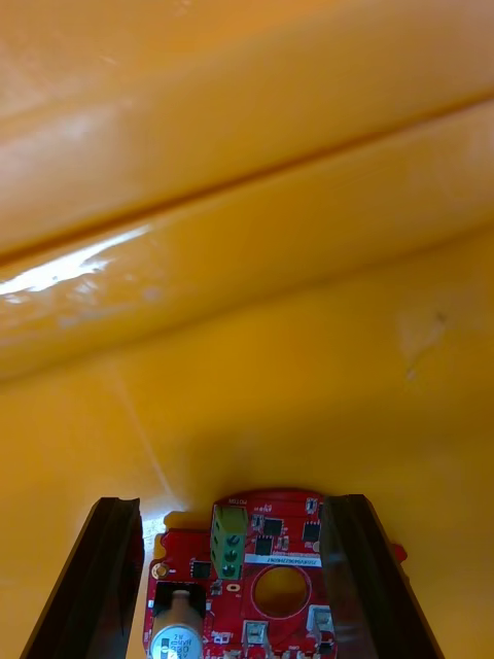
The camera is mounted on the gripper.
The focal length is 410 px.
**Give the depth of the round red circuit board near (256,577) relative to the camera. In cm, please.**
That's 13.8 cm.

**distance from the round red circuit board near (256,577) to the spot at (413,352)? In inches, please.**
About 3.6 in.

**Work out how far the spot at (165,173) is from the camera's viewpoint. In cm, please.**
It's 11.1 cm away.

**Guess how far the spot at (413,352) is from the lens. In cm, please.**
The camera is 12.8 cm from the spot at (413,352).

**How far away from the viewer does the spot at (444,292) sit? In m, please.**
About 0.123 m.

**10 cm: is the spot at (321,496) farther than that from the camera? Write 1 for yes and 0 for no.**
1

